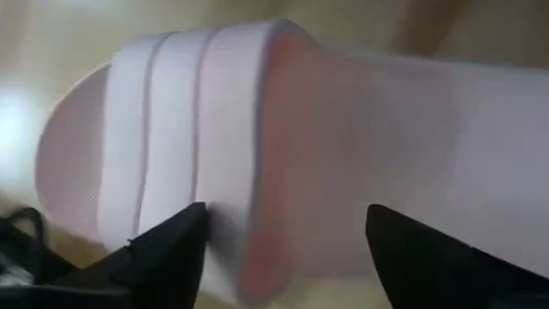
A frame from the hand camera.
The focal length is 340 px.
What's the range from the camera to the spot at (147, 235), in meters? Around 0.077 meters.
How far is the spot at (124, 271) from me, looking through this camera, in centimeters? Approximately 6.0 centimeters.
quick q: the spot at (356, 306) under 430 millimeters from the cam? yes
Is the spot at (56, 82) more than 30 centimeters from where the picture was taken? no
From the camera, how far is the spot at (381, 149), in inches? That's 5.6 inches.
